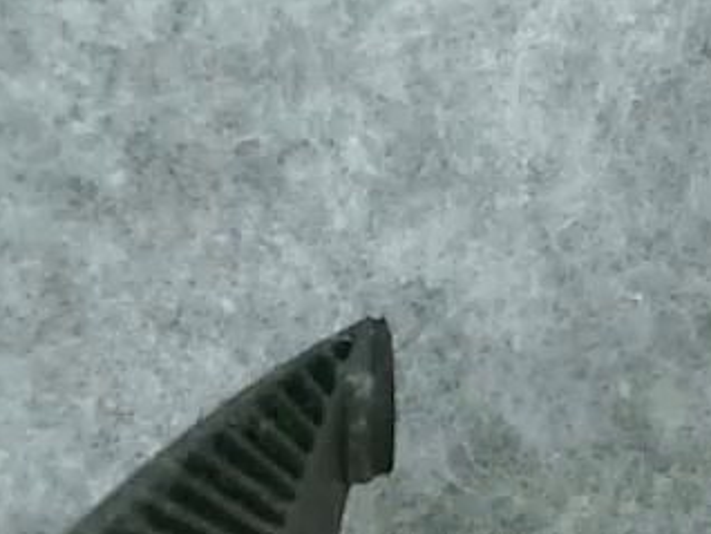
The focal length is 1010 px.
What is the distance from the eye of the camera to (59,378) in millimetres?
128

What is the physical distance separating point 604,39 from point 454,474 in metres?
0.062

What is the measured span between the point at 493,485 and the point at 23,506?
58mm

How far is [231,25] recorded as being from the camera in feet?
0.418

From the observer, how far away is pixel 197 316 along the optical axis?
129mm

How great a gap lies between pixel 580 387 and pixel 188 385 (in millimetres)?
51

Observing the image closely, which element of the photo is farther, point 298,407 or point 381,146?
point 381,146

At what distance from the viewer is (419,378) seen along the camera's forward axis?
0.133m

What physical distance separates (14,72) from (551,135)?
6.7 cm

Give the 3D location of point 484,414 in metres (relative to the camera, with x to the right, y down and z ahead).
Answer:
(0.017, 0.020, 0.135)

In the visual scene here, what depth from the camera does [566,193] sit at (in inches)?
5.29

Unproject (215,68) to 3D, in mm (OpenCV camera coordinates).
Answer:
(-17, -25, 128)

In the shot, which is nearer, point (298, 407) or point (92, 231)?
point (298, 407)

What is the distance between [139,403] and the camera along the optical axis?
0.129 m

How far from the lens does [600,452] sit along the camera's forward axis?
0.137 m

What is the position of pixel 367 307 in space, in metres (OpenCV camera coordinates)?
(0.002, 0.005, 0.132)

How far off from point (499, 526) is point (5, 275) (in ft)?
0.229

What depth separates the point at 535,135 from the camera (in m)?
0.133

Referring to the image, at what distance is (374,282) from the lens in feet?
0.433

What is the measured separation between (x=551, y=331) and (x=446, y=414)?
0.059ft
